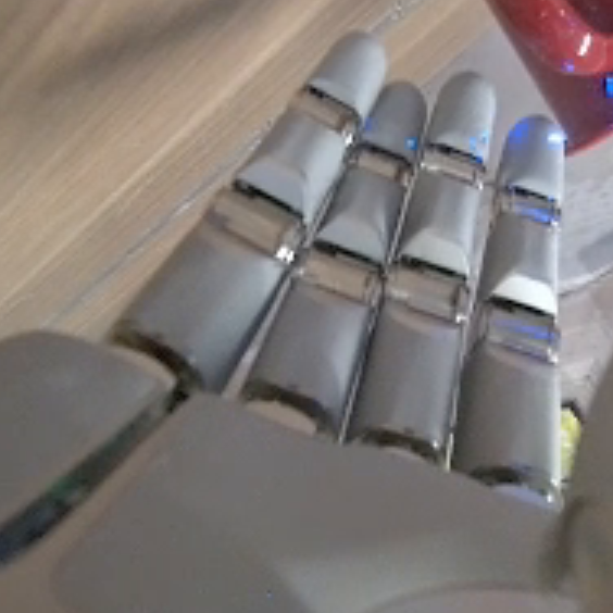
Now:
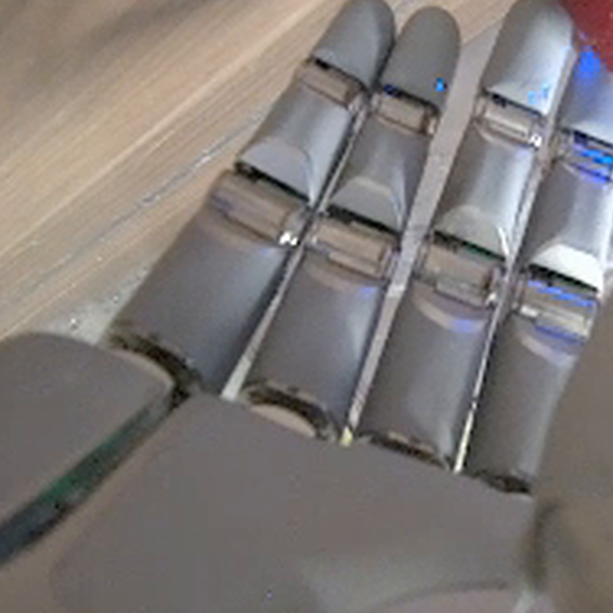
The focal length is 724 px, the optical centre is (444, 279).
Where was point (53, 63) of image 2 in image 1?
[55, 101]
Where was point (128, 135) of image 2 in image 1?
[116, 177]
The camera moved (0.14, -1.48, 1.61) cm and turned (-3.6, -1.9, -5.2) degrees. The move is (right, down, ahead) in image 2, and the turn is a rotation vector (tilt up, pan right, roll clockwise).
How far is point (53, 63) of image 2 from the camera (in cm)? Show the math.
Same point in image 1: (55, 101)
Lens distortion: small, but non-square pixels can throw off triangulation
Estimated depth ≈ 14.9 cm
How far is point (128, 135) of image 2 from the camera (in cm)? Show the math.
Same point in image 1: (116, 177)
Lens distortion: small, but non-square pixels can throw off triangulation
Estimated depth ≈ 23.1 cm
